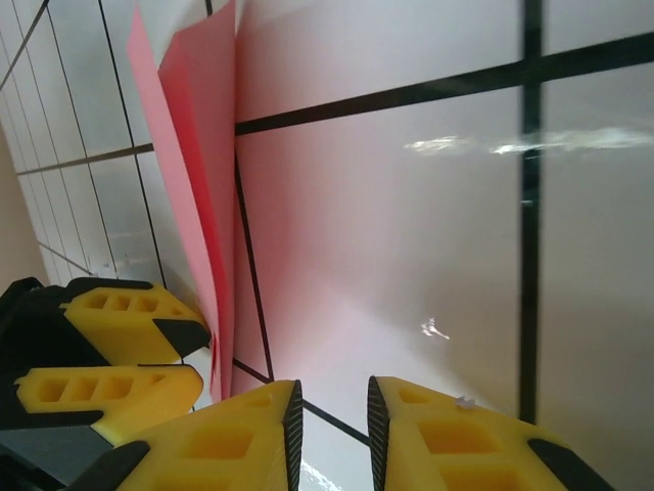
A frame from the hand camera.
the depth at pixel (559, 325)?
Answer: It's about 7.5 cm away.
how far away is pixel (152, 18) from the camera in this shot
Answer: 15.9 cm, roughly.
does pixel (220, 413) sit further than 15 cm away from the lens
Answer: no
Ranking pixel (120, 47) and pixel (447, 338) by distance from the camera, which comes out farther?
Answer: Pixel (120, 47) is farther.
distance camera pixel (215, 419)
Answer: Maybe 7.0 cm.
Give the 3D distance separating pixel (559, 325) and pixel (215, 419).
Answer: Looks like 6.5 cm.
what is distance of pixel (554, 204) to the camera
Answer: Somewhere near 7.0 cm.
